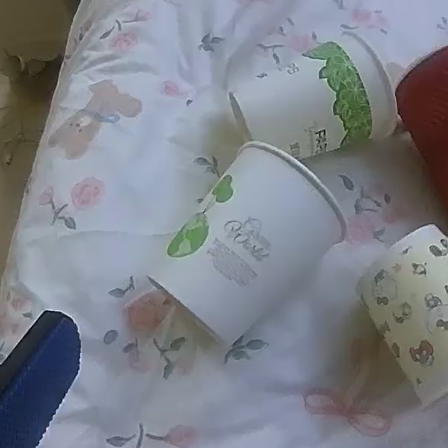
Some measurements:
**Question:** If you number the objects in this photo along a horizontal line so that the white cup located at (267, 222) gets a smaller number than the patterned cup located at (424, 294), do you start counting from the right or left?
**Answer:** Left.

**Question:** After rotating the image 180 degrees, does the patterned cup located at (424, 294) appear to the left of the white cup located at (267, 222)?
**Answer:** Yes.

